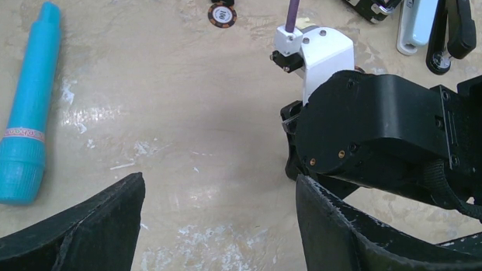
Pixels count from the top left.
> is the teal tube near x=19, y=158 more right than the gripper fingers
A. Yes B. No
B
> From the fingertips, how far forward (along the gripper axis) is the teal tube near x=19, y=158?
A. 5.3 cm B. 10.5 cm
B
